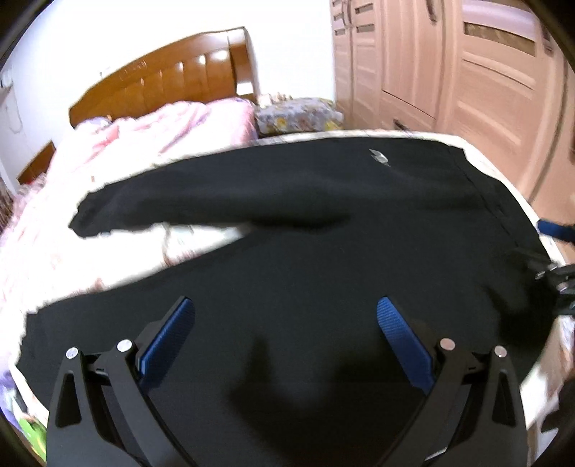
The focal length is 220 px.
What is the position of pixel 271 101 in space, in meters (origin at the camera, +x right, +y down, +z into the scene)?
(-0.096, -0.846, 1.202)

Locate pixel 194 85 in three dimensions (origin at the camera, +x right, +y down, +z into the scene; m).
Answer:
(-0.682, -1.115, 1.242)

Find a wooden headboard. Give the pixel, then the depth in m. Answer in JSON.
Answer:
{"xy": [169, 83], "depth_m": 1.216}

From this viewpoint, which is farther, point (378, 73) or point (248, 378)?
point (378, 73)

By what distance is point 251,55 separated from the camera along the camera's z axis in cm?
116.1

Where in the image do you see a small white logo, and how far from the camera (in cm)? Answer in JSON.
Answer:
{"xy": [378, 156], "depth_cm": 33.3}

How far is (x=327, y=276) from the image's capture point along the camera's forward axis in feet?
0.636

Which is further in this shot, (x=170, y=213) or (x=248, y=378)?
(x=170, y=213)

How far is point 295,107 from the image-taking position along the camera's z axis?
1244 mm

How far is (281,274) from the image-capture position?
20.4cm

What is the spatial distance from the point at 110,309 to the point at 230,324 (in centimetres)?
16.3

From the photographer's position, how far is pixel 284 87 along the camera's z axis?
141.3cm

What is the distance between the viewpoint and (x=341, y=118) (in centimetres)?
121.9

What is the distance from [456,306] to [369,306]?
0.083 metres

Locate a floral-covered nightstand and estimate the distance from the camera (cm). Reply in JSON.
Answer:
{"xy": [299, 115], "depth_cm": 124.0}

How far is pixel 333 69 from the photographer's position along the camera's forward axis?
1.274m

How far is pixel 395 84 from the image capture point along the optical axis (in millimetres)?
734

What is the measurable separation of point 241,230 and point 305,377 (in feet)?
0.588

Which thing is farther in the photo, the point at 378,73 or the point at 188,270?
the point at 378,73

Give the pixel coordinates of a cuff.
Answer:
(89, 219)

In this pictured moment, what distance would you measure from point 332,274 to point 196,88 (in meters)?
1.700

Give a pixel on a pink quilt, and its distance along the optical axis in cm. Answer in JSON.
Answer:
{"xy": [151, 133], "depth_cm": 100.1}
